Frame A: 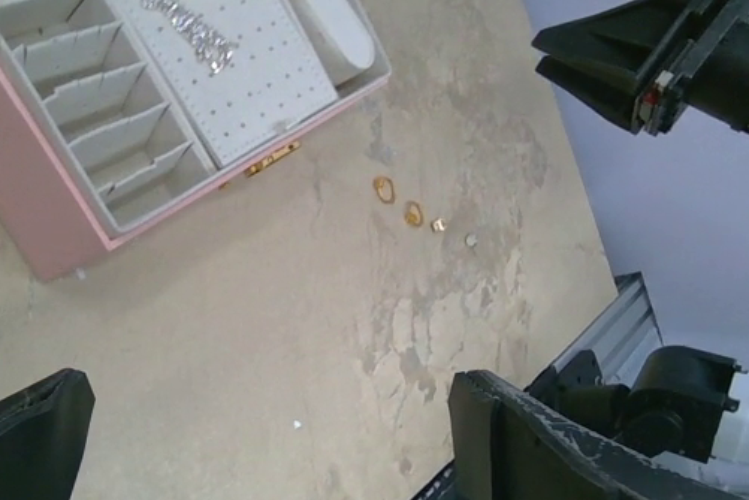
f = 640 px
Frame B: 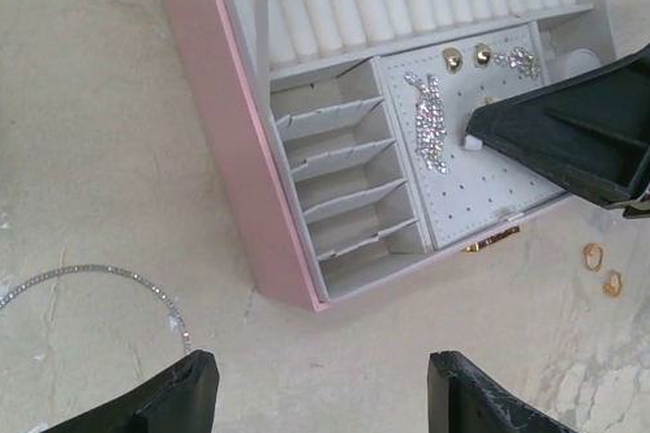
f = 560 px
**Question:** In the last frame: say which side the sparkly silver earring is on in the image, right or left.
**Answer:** right

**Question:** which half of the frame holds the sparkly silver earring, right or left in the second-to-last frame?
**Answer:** left

